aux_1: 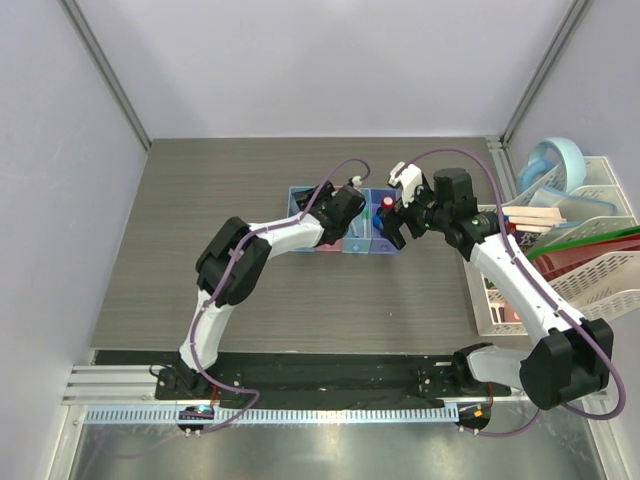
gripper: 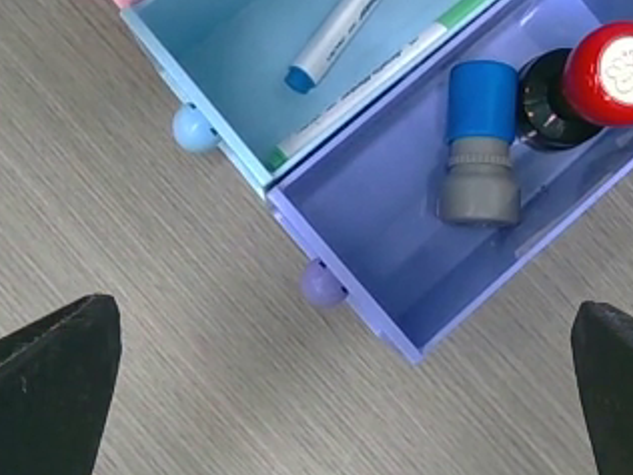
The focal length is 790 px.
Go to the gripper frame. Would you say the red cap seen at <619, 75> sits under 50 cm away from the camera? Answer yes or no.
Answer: Yes.
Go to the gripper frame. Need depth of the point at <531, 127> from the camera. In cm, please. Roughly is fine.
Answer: Approx. 31 cm.
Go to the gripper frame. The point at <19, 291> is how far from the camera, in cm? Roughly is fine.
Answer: Approx. 33 cm.
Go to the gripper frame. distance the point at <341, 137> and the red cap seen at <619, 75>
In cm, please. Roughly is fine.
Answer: Approx. 10 cm.
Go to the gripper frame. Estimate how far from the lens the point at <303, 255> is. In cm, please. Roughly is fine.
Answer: Approx. 33 cm.
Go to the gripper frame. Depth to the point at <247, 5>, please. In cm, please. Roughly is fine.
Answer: Approx. 33 cm.
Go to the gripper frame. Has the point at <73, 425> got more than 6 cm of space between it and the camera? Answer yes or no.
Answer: Yes.
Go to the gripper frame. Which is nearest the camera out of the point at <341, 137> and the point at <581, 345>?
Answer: The point at <581, 345>.
